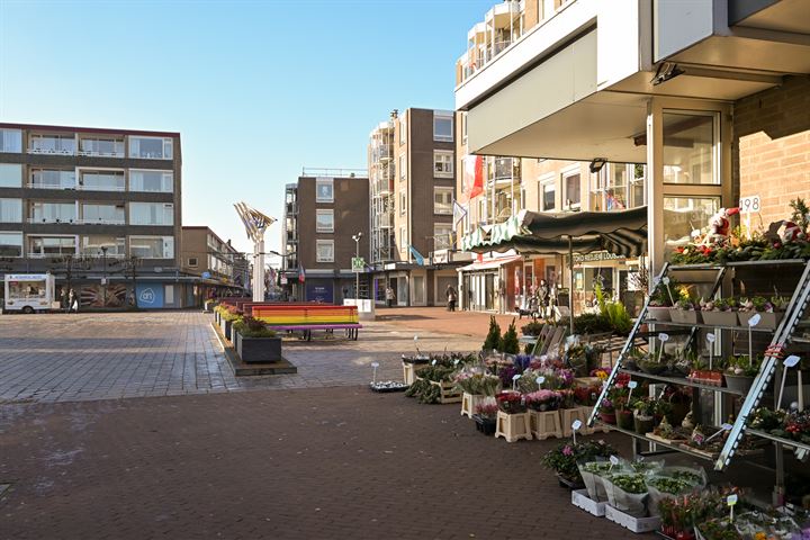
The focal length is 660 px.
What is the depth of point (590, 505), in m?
4.918
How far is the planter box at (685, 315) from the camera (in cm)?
530.1
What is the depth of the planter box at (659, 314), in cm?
559.4
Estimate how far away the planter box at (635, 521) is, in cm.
450.0
